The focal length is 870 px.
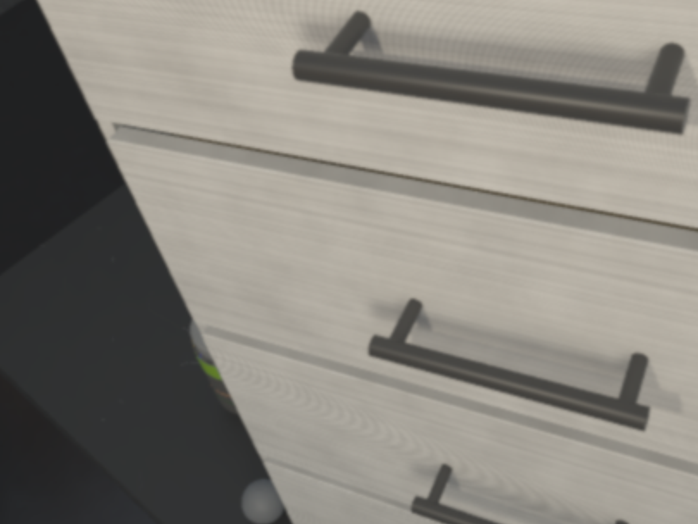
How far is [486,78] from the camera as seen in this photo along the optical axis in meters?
0.27

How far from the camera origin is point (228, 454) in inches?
34.21

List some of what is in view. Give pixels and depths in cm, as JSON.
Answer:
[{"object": "ball", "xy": [262, 502], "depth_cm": 78.4}]

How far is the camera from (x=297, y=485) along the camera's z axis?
26.57 inches

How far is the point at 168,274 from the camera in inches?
41.69

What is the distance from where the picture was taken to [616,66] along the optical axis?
27.9 cm
